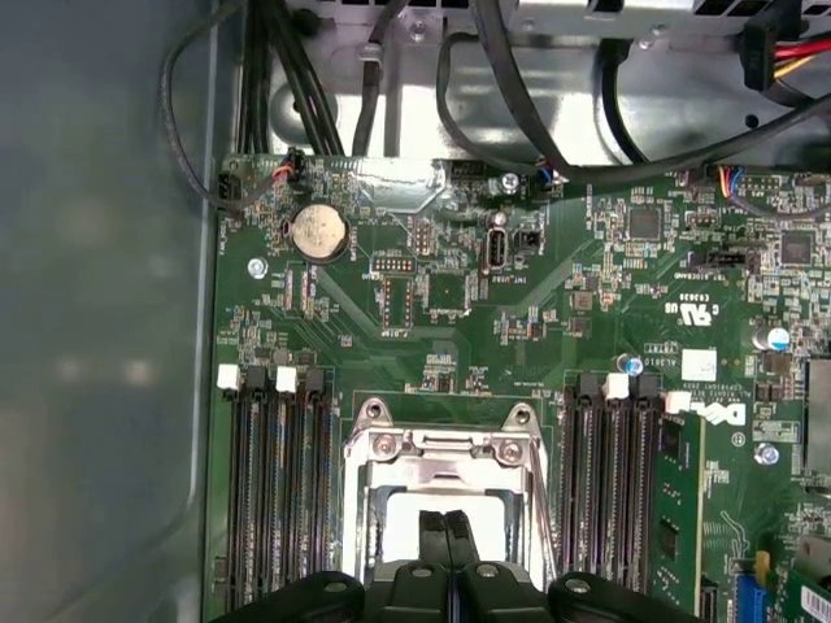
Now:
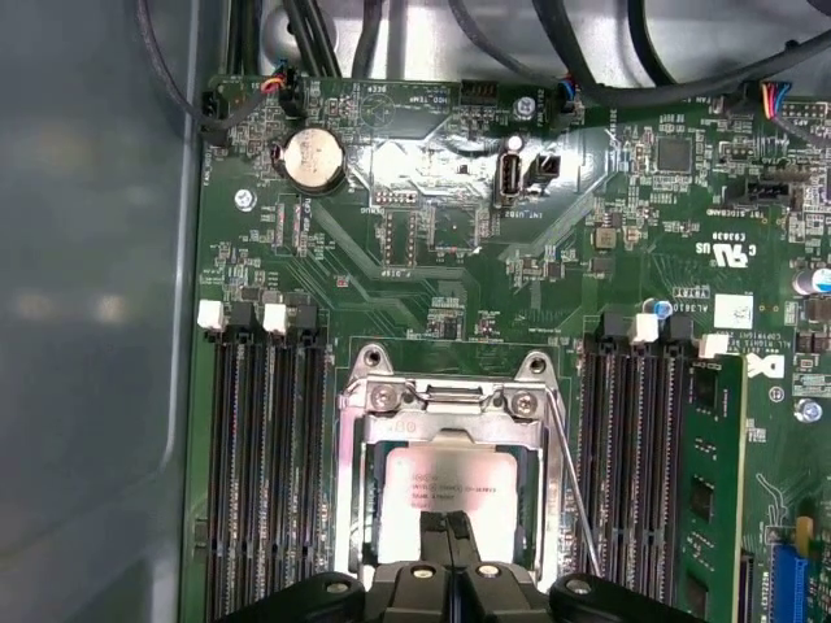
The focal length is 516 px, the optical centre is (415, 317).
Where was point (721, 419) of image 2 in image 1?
[684, 469]
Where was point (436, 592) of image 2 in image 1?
on the gripper
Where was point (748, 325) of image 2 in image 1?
[712, 377]
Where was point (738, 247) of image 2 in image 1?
[702, 307]
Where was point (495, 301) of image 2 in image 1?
[484, 358]
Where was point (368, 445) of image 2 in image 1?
[370, 490]
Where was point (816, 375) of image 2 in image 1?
[773, 422]
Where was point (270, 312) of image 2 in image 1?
[282, 375]
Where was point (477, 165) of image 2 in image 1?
[466, 234]
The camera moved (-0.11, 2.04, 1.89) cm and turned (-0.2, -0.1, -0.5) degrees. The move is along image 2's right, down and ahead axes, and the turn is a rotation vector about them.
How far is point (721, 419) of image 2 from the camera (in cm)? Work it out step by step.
Match in image 1: (684, 469)
Lens distortion: small
With the camera's turn undone = (684, 469) rotated by (0.2, 0.1, 0.5) degrees = (684, 470)
Disparity in y = 470 - 419 = 51 px
Pixels from centre = 470 - 317 = 153 px
Depth = (focal length × move down - pixels from centre × move ahead) / disparity = (516 × 2.04 - 153 × 1.89) / 51 = (1052.64 - 289.17) / 51 = 763.47 / 51 = 15.0 cm
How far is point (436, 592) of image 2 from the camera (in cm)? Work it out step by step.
Match in image 1: it moves with the camera, so can't triangulate
Depth ≈ 9.8 cm
